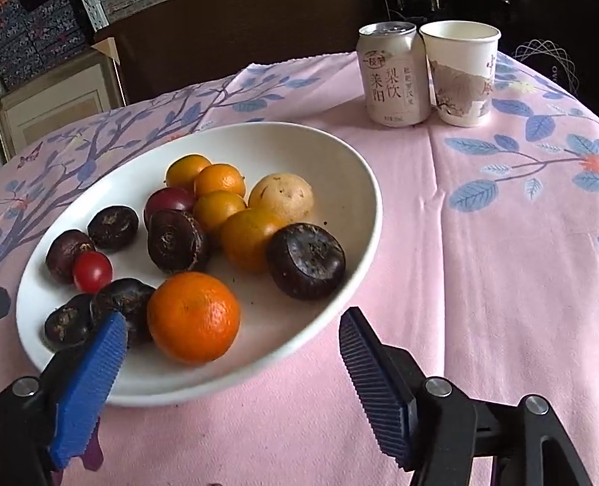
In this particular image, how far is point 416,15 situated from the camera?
2.744ft

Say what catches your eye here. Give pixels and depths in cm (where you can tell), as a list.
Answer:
- can [393,74]: 28.7 cm
- plate [358,170]: 23.6 cm
- tablecloth [532,290]: 17.1 cm
- cherry tomato [92,272]: 21.4 cm
- orange [195,317]: 16.0 cm
- water chestnuts [304,260]

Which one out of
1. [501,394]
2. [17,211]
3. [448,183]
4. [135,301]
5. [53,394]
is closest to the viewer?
[53,394]

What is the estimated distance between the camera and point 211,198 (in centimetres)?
22.6

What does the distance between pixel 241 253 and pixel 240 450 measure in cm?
10.4

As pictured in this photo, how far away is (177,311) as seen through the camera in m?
0.16

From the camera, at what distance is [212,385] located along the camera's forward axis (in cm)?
13.8

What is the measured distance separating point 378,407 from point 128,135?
480 mm

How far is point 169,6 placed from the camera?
0.91m

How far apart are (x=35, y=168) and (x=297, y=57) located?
81.2 centimetres

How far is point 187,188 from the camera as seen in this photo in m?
0.27

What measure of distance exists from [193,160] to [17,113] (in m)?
1.32

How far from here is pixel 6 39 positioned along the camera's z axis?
96.8 cm

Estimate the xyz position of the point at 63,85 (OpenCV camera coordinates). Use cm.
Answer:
(-80.1, -54.5, 100.3)

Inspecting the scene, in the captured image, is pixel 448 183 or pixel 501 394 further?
pixel 448 183

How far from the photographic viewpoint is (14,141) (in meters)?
1.10

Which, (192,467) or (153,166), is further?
(153,166)

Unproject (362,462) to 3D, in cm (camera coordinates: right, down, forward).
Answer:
(3.1, 9.4, 13.7)
